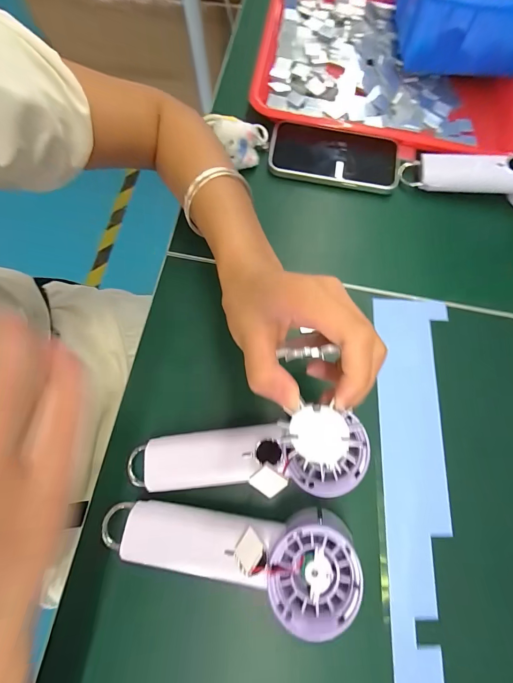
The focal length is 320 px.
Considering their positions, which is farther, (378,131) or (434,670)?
(378,131)

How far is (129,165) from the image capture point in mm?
317

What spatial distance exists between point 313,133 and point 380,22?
0.199 metres

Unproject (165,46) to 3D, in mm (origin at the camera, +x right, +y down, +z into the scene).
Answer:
(-236, -795, 881)

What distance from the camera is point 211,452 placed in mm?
269

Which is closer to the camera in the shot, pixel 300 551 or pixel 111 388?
pixel 300 551

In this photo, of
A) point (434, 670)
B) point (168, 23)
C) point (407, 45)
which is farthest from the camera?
point (168, 23)

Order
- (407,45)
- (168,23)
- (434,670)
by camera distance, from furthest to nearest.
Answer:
(168,23)
(407,45)
(434,670)

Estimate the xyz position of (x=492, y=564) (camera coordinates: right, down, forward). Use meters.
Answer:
(0.252, 0.237, 0.320)

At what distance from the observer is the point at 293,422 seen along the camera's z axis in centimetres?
17.8

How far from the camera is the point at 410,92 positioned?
14.53 inches

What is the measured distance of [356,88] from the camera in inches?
14.86

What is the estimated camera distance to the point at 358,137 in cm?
36.2

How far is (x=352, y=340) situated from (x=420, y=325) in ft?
0.671

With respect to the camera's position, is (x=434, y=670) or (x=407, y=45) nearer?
(x=434, y=670)

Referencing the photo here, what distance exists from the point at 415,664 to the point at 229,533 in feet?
0.603

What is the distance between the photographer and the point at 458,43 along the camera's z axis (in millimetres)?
328

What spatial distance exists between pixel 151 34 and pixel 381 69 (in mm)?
777

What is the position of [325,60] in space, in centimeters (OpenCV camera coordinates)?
(9.0, -35.6, 38.9)

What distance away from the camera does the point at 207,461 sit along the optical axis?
268 mm

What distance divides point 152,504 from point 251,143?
361mm

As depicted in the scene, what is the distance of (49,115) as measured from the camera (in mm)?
210

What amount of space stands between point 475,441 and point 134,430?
14.03 inches
